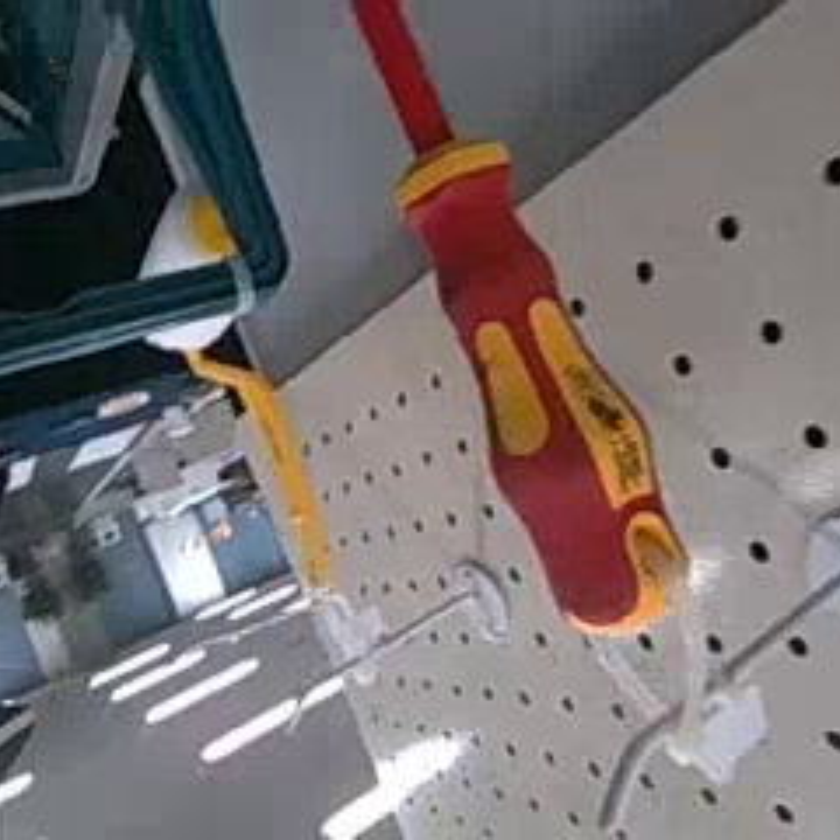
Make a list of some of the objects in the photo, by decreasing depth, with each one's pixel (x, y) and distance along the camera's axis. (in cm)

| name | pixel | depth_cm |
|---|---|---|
| metal pegboard hook | [484, 600] | 33.4 |
| red and yellow screwdriver | [572, 456] | 13.7 |

